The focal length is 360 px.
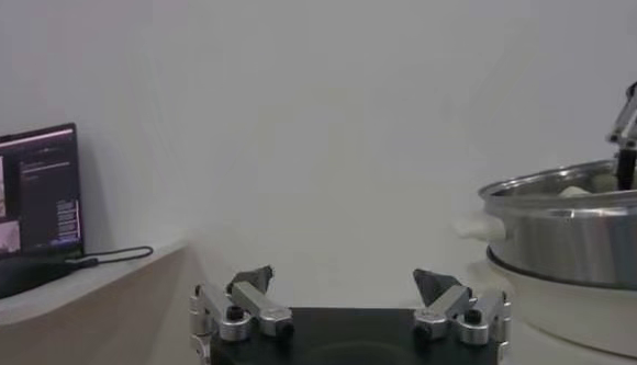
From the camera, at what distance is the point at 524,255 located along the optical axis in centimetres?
32.0

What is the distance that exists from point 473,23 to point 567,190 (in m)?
0.371

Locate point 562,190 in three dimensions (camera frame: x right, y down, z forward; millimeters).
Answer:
(317, 10, 455)

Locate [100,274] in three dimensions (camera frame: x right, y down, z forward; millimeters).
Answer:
(-282, 119, 473)

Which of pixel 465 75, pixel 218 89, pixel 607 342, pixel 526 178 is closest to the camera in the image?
pixel 607 342

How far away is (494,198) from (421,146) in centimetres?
31.1

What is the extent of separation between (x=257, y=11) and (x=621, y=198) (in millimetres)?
643

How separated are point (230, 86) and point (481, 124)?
1.550ft

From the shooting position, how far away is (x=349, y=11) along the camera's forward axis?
66.8 cm

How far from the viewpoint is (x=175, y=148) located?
0.706m

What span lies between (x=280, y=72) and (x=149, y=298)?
50.5 cm

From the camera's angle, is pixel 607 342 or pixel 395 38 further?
pixel 395 38

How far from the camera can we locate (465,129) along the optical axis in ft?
2.120

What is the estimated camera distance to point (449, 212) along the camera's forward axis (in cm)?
65.0

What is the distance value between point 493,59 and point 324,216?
41.9 cm

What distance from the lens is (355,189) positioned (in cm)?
66.8

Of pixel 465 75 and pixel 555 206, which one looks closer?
pixel 555 206

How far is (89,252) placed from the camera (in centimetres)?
71.8

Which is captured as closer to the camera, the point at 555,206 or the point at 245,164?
the point at 555,206

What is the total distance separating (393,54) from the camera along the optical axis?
0.660 metres

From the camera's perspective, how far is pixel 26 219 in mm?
703

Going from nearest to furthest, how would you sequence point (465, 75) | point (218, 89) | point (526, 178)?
point (526, 178), point (465, 75), point (218, 89)

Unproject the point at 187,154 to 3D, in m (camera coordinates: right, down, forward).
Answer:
(-0.252, -0.055, 0.703)
